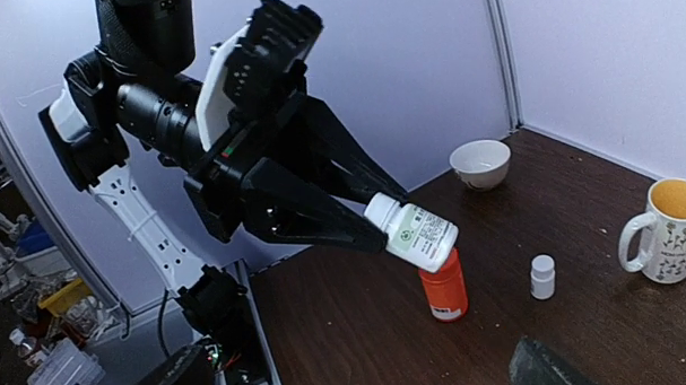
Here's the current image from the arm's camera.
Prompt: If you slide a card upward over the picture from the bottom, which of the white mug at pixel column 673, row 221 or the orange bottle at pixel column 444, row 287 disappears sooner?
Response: the orange bottle

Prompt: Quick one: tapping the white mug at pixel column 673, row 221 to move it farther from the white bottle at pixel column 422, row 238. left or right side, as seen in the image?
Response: left

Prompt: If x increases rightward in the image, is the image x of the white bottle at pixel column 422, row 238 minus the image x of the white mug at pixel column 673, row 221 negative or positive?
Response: negative

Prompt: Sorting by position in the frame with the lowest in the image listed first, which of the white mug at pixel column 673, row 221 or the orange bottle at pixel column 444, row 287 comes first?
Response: the orange bottle

